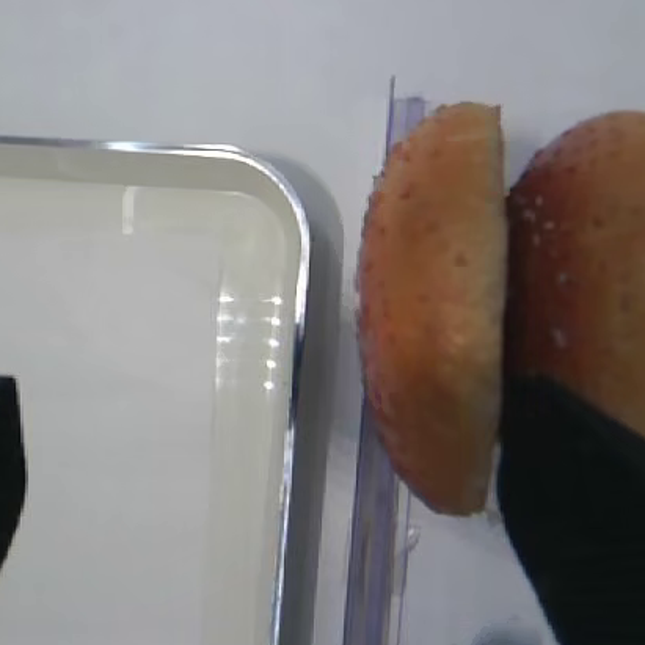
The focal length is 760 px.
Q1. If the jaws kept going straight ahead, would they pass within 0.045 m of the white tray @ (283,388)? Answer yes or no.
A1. No.

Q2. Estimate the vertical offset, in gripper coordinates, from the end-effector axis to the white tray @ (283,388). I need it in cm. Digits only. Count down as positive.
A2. 5.8

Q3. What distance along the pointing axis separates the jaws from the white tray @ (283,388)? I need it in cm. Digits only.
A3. 11.0

